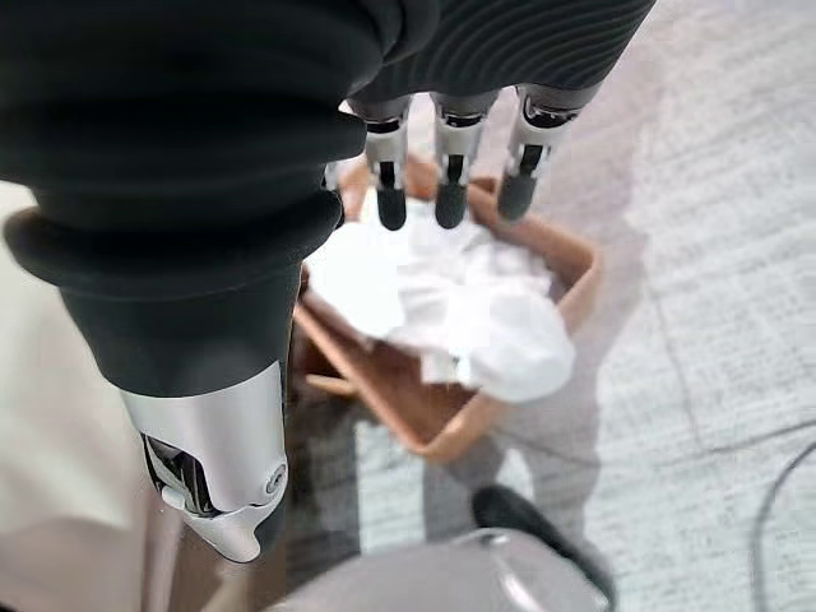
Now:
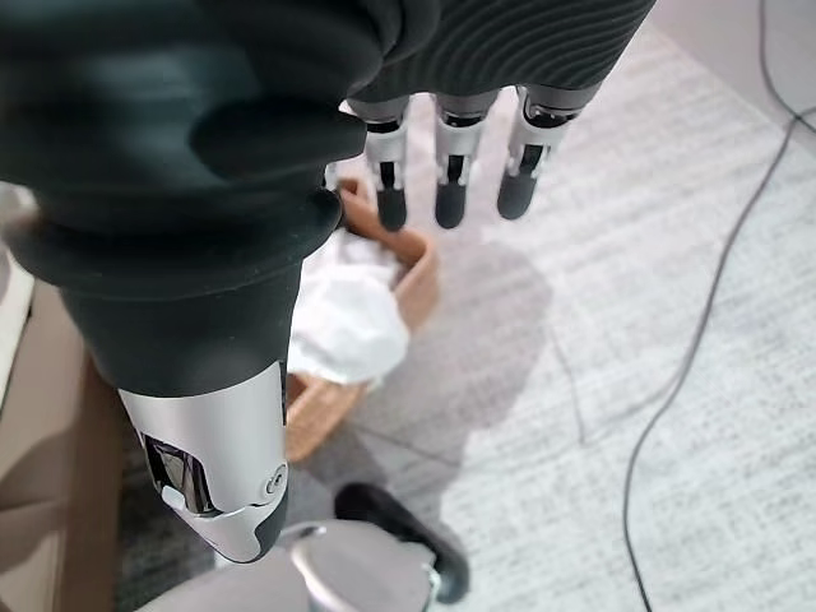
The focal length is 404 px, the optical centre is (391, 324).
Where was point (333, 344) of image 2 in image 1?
[500, 364]
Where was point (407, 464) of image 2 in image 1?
[548, 475]
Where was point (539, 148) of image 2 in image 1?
on the gripper
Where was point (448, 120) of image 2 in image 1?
on the gripper
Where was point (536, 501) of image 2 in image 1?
[698, 531]
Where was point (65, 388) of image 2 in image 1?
hidden
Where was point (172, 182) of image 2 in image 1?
on the gripper
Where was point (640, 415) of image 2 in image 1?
out of view
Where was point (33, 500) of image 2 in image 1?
hidden
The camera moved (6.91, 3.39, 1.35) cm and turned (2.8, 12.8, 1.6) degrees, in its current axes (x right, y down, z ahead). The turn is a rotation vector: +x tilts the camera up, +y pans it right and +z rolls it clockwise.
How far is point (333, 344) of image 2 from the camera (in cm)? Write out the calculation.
Match in image 1: (500, 364)
Lens distortion: small
With the camera's turn undone = (500, 364) rotated by (-2.8, -12.8, -1.6) degrees = (409, 381)
Parallax in x = 409 - 333 = 76 px
Pixels from centre = 409 - 391 = 18 px
Depth = (focal length * move right - pixels from centre * move ahead) / parallax = (404 * 6.91 - 18 * 1.35) / 76 = (2791.64 - 24.3) / 76 = 2767.34 / 76 = 36.4 cm
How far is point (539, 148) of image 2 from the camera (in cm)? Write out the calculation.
Match in image 1: it moves with the camera, so can't triangulate
Depth ≈ 14.4 cm
